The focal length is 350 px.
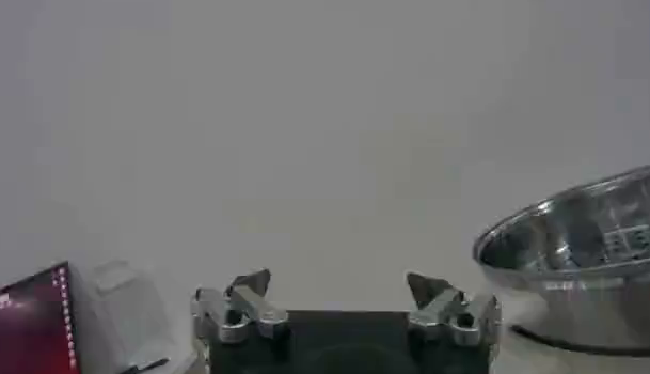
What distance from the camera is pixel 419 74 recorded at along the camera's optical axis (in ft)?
2.138

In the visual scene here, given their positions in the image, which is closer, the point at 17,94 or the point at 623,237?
the point at 623,237

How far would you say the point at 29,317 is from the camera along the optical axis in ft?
2.289

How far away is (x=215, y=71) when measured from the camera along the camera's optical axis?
2.107ft

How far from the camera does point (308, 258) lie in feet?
2.225

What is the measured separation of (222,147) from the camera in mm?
660

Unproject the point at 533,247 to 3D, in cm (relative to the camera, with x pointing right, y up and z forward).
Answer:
(28.4, -8.2, 47.9)

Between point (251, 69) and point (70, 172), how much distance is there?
1.342ft

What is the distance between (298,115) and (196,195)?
9.69 inches

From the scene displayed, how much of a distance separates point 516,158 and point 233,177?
0.537 m

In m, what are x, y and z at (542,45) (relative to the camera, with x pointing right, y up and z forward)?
(0.403, 0.261, 0.652)

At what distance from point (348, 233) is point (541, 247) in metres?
0.317

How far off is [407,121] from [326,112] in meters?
0.151

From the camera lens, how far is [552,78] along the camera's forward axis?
657mm

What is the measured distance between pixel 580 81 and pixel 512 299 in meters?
0.527

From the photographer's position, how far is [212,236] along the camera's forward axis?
26.84 inches

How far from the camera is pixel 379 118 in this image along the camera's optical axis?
65.2 centimetres

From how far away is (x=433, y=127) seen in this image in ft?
2.168

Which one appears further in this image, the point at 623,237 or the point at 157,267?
the point at 157,267

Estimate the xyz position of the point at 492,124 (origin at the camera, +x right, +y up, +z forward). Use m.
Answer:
(0.316, 0.118, 0.664)

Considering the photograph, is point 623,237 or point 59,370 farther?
point 59,370
